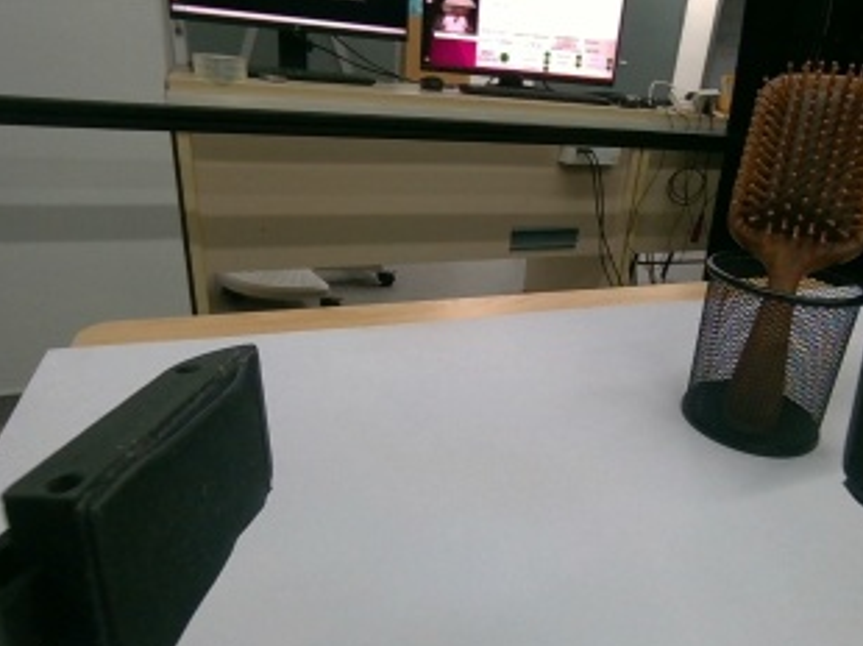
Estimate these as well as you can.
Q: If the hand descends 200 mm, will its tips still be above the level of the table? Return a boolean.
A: false
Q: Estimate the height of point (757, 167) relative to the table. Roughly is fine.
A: approximately 149 mm
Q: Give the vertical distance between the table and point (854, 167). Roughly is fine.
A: approximately 156 mm
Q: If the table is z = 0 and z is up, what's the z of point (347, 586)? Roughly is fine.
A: approximately 0 mm
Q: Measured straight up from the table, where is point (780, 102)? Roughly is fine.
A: approximately 187 mm
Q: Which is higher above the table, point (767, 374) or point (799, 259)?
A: point (799, 259)
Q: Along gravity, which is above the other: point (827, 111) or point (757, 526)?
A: point (827, 111)
